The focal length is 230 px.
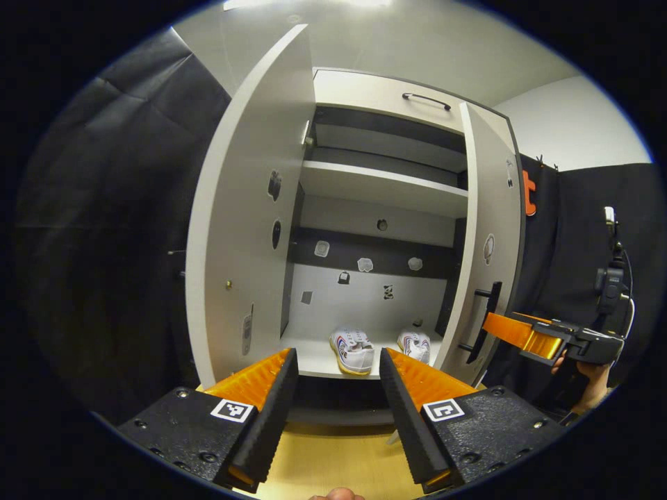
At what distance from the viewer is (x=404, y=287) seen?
2.154ft

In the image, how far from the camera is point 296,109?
0.24 meters

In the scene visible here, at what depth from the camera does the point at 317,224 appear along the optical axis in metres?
0.63

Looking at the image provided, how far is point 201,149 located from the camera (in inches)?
26.34

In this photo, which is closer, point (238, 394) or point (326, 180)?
point (238, 394)

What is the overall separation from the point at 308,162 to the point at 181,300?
702 millimetres

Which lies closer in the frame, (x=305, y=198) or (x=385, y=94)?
(x=385, y=94)

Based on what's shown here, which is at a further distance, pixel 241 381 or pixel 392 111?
pixel 392 111

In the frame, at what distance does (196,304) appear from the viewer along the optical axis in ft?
0.37

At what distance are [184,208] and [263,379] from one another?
79.0cm

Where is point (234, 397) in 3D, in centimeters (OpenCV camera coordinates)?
(-4.8, 7.9, 7.6)

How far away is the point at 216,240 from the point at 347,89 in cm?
46.5

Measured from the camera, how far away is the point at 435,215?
26.12 inches

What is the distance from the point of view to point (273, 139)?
0.621 feet

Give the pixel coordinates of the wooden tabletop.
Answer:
(339, 462)

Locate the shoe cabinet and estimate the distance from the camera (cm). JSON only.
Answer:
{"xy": [380, 98], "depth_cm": 36.1}

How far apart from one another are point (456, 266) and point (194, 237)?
69.2 cm

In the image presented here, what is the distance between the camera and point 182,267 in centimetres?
67.8

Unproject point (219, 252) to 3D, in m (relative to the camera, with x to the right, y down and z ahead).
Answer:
(-0.073, 0.002, 0.129)
